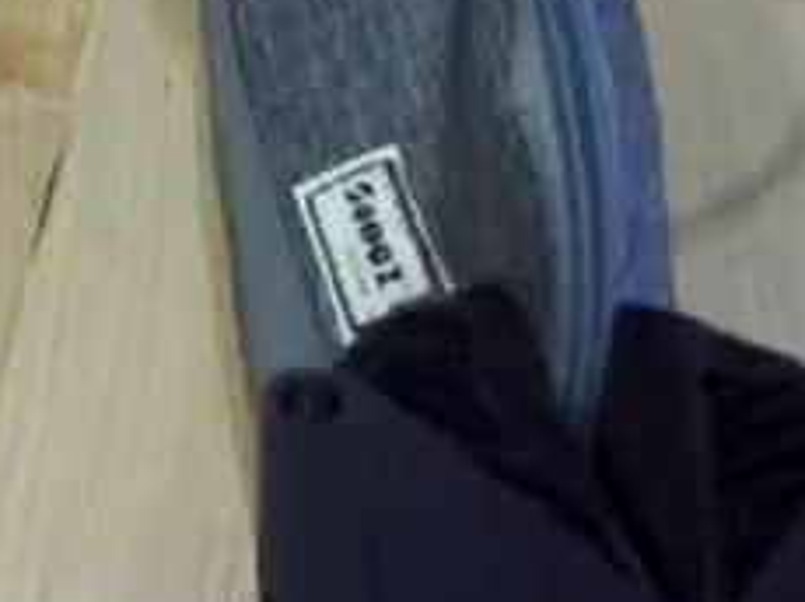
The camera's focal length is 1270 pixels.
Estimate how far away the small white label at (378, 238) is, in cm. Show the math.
Physical size ≈ 1.7 cm
Edges: (321, 258), (420, 224)
Size in the image = √((420 - 321)² + (258 - 224)²) = 105 px
Depth = focal length × physical size / size in the image = 1270 × 1.7 / 105 = 20.6 cm
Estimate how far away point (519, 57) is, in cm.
18.8
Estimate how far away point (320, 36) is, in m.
0.22
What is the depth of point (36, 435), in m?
0.25
